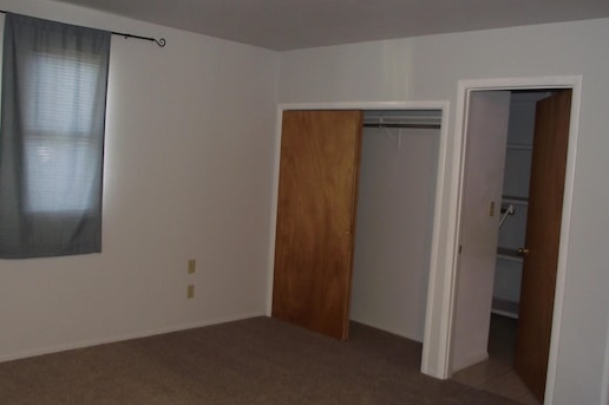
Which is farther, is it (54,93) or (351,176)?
(351,176)

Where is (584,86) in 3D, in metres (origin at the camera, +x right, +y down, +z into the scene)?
(1.66, -0.68, 3.35)

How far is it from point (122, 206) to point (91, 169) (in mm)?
385

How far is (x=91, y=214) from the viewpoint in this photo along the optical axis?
417cm

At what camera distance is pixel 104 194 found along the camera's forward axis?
4.26 metres

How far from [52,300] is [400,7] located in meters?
3.06

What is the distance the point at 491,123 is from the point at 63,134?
3052 millimetres

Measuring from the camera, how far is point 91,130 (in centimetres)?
409

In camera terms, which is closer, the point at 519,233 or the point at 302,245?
the point at 302,245

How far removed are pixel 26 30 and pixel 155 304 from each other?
220cm

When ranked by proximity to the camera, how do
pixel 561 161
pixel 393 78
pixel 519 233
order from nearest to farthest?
pixel 561 161 → pixel 393 78 → pixel 519 233

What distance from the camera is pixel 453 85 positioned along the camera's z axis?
3.98 m

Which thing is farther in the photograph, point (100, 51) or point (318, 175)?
point (318, 175)

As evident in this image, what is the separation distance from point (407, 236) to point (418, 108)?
1298 millimetres

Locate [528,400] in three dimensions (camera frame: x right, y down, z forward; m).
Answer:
(1.48, 1.32, 3.77)

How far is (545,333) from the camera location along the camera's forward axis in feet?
12.3

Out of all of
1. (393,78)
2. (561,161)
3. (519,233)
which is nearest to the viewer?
(561,161)

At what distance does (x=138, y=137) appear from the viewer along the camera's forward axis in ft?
14.4

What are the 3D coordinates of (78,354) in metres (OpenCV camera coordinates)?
(-1.59, 1.07, 4.07)

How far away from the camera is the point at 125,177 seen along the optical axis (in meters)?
4.36

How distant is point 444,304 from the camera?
4069 millimetres

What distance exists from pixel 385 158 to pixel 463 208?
4.19 feet

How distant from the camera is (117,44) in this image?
4209mm
